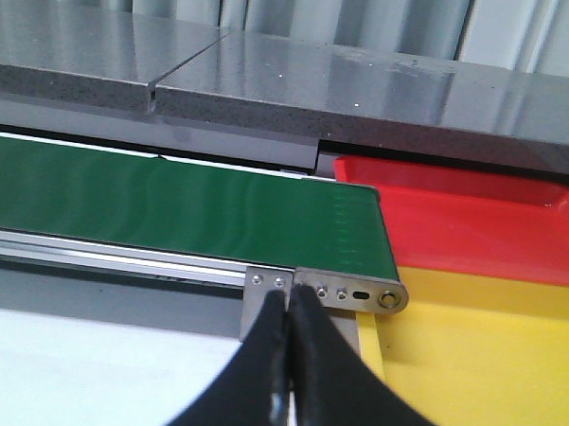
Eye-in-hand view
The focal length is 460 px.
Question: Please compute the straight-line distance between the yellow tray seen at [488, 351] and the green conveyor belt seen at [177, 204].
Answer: 10.8 inches.

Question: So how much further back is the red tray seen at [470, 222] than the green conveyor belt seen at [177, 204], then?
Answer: 7.3 inches.

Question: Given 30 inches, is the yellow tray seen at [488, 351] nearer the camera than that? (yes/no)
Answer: Yes.

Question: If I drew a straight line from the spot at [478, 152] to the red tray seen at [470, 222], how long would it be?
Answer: 3.8 inches.

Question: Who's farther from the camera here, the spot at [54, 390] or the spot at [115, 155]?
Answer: The spot at [115, 155].

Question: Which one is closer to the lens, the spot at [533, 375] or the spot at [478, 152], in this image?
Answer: The spot at [533, 375].

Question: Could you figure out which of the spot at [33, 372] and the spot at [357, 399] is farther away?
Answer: The spot at [33, 372].

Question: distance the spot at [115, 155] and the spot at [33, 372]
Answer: 8.4 inches.

